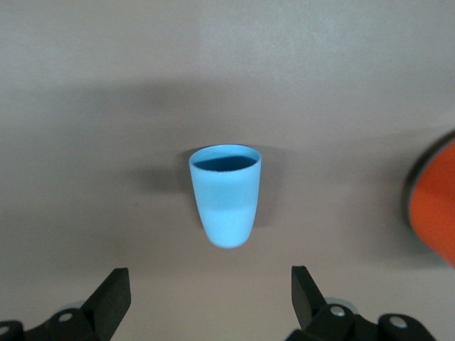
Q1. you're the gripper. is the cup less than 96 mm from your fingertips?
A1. No.

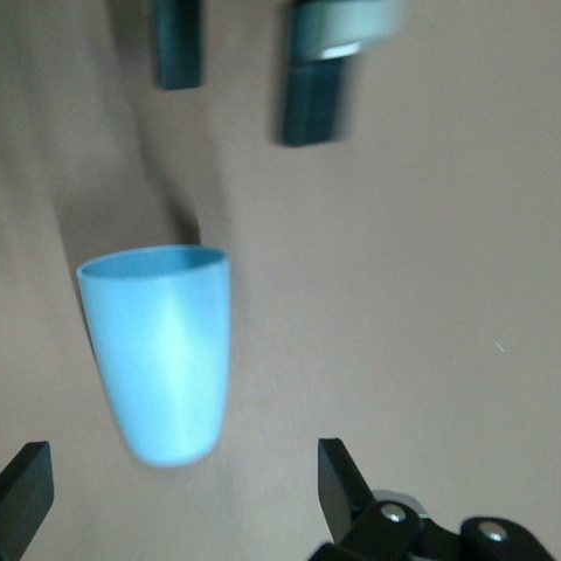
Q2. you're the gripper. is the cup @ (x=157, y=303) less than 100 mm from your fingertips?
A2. Yes.

